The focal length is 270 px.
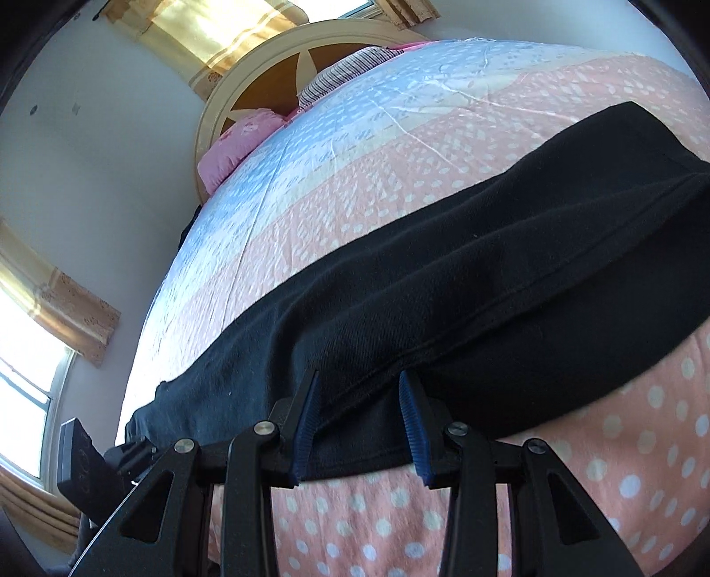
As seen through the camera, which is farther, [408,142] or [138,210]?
[138,210]

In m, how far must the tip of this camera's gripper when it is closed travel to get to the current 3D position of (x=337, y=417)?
0.031

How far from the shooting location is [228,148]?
1173 mm

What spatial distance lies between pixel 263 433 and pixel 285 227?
34.2 cm

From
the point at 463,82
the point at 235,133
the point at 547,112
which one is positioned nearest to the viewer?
the point at 547,112

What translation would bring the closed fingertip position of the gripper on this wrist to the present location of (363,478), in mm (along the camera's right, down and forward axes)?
(3, 60, 1)

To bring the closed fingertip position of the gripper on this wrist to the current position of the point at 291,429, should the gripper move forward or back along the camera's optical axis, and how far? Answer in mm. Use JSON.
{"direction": "back", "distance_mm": 53}

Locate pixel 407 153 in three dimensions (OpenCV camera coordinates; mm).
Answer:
(60, -176, 278)

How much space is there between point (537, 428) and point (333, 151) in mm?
491

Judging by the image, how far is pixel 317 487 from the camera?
0.144m

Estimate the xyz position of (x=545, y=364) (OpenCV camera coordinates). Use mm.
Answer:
(80, 25, 94)

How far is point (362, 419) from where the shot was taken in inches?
5.38

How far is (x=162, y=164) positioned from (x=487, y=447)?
7.679 ft

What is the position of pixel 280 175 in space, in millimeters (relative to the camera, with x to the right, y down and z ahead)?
(-175, -299, 563)

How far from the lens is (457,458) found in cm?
6.4

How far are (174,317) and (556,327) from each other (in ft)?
2.289

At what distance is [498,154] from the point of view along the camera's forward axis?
187 millimetres

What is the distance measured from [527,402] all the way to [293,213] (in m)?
0.376

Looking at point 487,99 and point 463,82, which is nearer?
point 487,99

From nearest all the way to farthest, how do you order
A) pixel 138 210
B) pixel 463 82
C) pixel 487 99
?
1. pixel 487 99
2. pixel 463 82
3. pixel 138 210

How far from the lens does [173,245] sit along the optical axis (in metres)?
1.865

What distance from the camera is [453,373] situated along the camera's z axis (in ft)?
0.375

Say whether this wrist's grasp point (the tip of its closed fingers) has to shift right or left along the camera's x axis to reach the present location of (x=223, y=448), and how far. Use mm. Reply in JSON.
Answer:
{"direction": "left", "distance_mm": 42}

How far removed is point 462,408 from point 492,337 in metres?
0.034

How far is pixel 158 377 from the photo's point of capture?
0.451 metres

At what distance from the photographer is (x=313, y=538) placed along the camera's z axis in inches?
5.00

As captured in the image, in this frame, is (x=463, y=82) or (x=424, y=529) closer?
(x=424, y=529)
